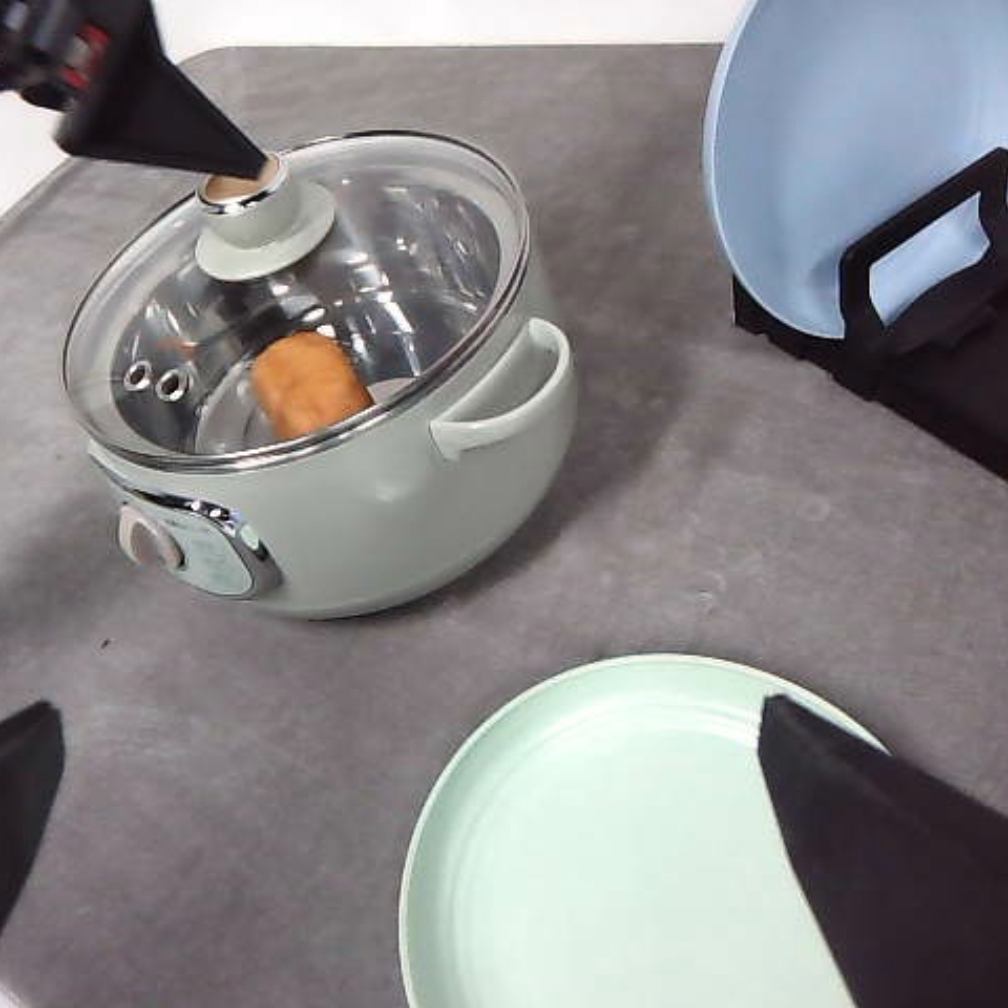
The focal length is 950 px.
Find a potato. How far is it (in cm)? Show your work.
Pixel: (311, 383)
Edges: (262, 404), (350, 360)
Apparent size = sqrt((350 - 262)**2 + (404 - 360)**2) = 98 px
Actual size ~ 5.0 cm
Distance from the camera = focal length * actual size / apparent size = 950 * 5.0 / 98 = 48.5 cm
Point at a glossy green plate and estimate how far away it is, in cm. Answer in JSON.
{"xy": [624, 843], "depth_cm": 37.9}
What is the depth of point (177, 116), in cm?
39.0
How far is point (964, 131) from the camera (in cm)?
48.5
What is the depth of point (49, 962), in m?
0.426
